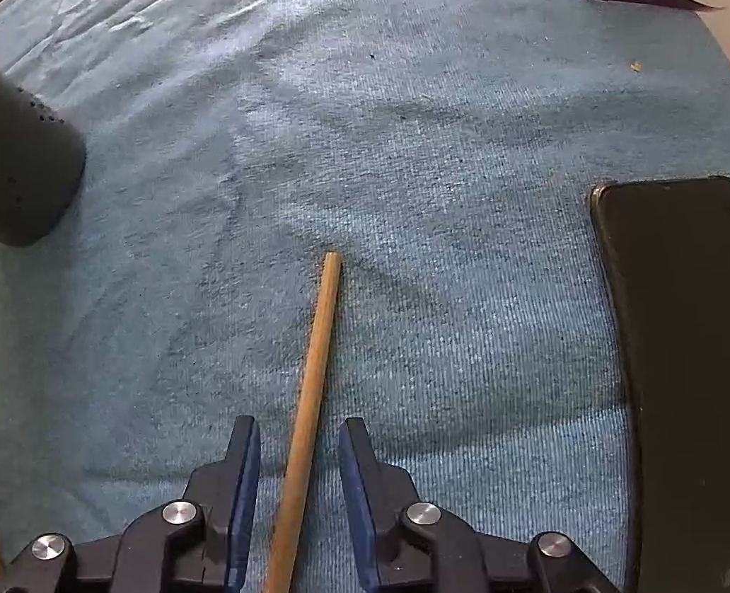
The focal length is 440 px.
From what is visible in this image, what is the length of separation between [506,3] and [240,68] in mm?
126

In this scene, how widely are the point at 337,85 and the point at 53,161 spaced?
0.133 meters

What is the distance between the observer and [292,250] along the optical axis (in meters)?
0.146

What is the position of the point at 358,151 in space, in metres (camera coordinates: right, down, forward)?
(-0.001, -0.052, 0.151)

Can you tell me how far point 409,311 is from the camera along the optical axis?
135 millimetres

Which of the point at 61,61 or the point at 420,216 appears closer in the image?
the point at 420,216

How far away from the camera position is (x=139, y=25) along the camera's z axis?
0.197 metres

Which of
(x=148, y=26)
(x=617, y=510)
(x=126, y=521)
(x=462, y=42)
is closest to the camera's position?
(x=617, y=510)

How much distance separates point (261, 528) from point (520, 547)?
3.43 inches

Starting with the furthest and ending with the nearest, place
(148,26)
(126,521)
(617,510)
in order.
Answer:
(148,26), (126,521), (617,510)

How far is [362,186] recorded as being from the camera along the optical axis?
14.8 cm

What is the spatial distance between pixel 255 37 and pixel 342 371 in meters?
0.157

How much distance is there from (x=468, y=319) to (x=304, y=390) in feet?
0.181

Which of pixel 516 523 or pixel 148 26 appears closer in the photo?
pixel 516 523

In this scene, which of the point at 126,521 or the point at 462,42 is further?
the point at 462,42

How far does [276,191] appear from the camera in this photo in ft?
0.501

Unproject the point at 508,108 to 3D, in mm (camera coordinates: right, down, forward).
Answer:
(55, -69, 146)

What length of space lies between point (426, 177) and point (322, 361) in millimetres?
71

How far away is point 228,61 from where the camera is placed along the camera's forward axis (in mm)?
173

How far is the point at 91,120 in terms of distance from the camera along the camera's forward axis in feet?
0.604

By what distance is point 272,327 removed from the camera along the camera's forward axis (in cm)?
14.1

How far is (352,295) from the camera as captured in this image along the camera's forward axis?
139mm

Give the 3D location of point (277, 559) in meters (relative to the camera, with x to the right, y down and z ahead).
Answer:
(-0.025, 0.083, 0.118)
